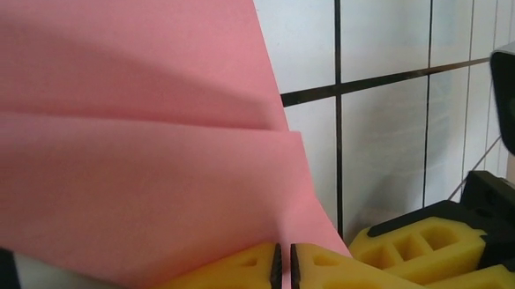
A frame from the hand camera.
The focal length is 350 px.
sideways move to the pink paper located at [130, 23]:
0.03 m to the left.
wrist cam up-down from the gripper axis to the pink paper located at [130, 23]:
0.06 m up.
